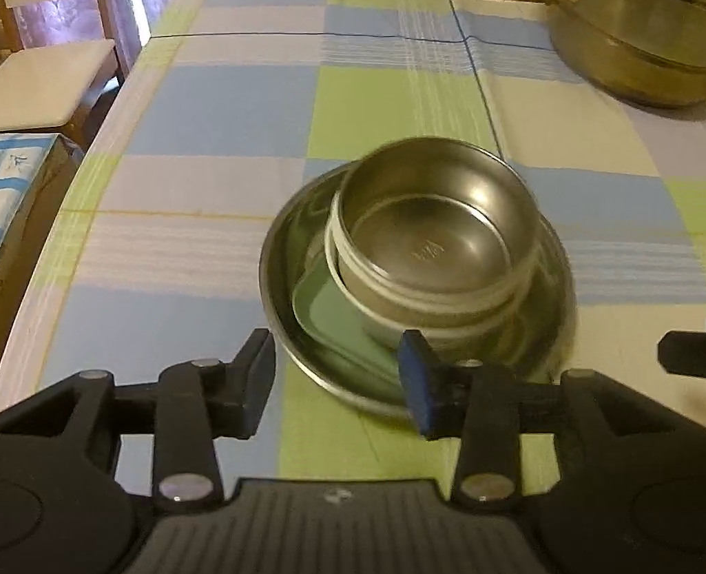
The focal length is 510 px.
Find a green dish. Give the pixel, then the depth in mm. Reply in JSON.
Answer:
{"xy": [333, 323], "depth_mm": 348}

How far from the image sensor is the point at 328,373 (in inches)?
11.97

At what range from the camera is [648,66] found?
0.451 metres

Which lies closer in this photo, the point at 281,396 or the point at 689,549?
the point at 689,549

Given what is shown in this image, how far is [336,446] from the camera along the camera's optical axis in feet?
1.007

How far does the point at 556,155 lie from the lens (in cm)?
45.6

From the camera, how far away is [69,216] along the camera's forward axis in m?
0.400

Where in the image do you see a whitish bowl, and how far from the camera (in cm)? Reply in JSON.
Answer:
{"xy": [351, 269], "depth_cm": 27.1}

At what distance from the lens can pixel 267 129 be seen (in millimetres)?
466

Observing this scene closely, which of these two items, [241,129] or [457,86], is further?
[457,86]

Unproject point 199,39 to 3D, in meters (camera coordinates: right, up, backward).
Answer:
(-0.189, 0.299, -0.557)

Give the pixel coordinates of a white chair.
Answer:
[33,7]

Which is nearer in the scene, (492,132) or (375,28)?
(492,132)

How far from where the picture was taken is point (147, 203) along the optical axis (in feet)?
1.346

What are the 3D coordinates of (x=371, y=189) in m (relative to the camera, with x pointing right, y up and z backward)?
(0.011, 0.059, -0.305)

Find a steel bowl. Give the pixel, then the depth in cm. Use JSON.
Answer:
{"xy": [429, 233], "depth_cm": 30.8}

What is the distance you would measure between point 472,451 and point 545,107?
1.663 feet

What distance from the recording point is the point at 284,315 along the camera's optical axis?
32.4 centimetres

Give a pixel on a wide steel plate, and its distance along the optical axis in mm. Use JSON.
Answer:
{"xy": [554, 310], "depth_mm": 334}

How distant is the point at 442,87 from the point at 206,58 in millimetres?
272

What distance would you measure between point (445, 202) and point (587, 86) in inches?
13.54

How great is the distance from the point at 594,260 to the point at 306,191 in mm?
239
